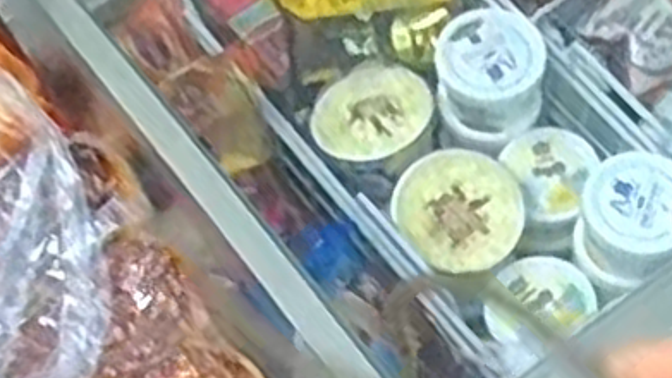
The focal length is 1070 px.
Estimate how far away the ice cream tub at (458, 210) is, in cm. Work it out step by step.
Edges: (389, 210), (526, 210)
Physical size ≈ 10.8 cm
Size in pixels = 526 - 389 = 137 px
Distance = focal length · physical size / size in pixels = 1070 · 10.8 / 137 = 84.4 cm
